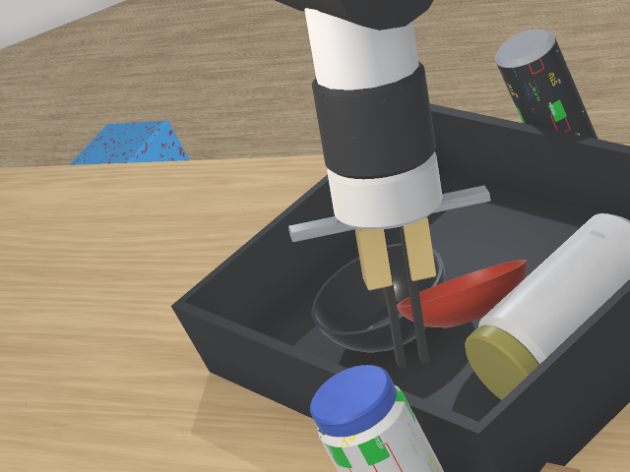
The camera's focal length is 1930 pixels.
How far from the camera would you say the can at (542, 84) is?
[1] 1.6 meters
[2] 7.7 meters
[3] 3.5 meters
[1]
I'm wondering whether the can at (542, 84) is less wide than 0.099 meters.
[1] Yes
[2] No
[1]
What is the real-world size of the can at (542, 84) at its longest?
[1] 0.2 meters
[2] 0.3 meters
[3] 0.6 meters
[4] 0.1 meters
[4]
